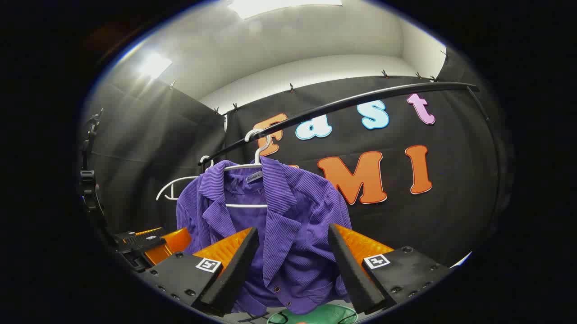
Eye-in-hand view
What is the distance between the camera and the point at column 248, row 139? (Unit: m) Approximately 0.350 metres
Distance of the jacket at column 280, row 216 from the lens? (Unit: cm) Approximately 27.5 centimetres
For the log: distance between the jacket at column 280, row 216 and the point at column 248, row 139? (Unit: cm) Approximately 22.4 centimetres
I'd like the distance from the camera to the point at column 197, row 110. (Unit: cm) Approximately 95.4 centimetres
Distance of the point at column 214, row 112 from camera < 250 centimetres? Yes
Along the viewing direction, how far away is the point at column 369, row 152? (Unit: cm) Approximately 76.2 centimetres
